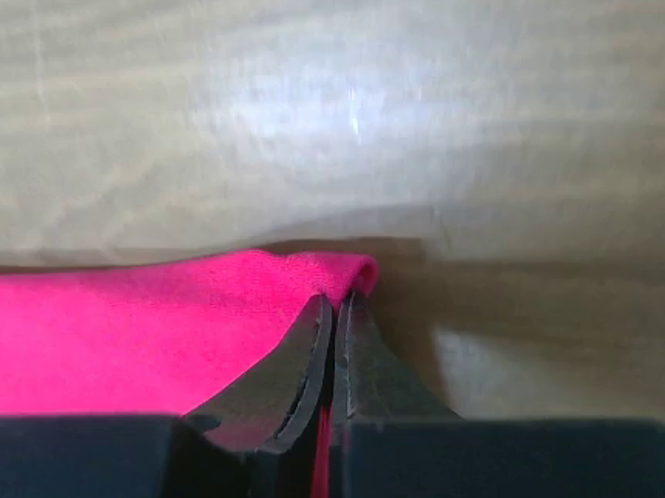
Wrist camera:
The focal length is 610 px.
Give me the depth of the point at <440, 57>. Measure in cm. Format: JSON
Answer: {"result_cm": 13.6}
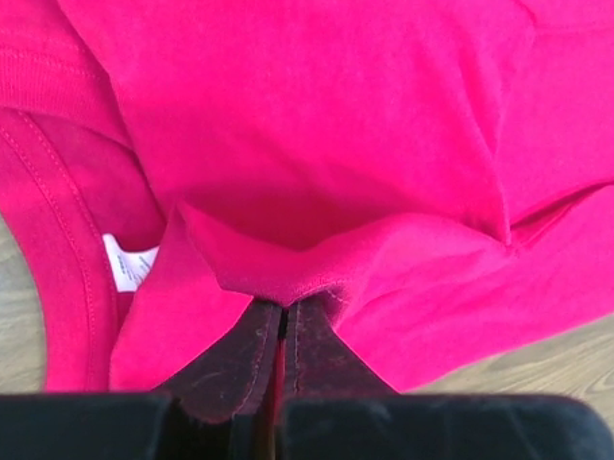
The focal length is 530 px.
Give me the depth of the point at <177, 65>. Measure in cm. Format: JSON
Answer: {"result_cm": 19.0}
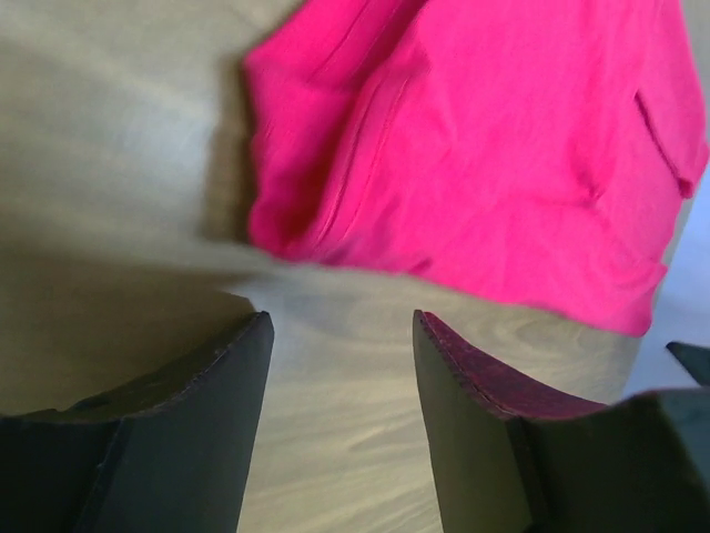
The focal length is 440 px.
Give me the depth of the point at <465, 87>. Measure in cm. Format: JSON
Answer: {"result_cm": 18.0}
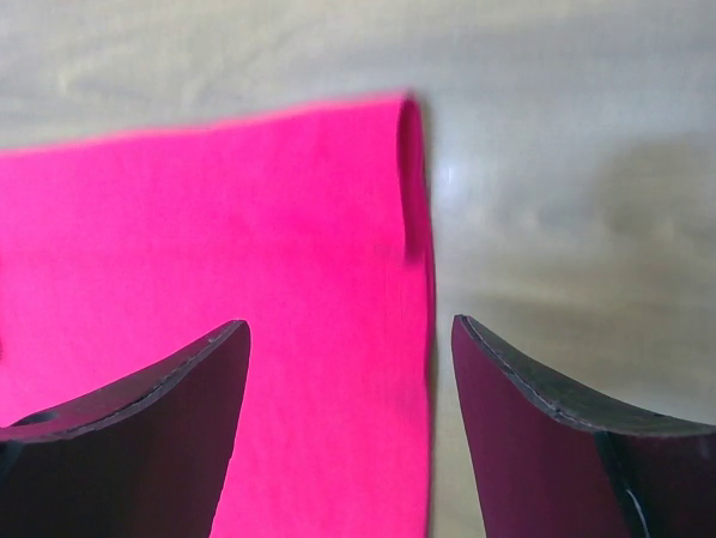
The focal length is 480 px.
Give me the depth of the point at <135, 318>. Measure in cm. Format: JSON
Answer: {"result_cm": 33.5}
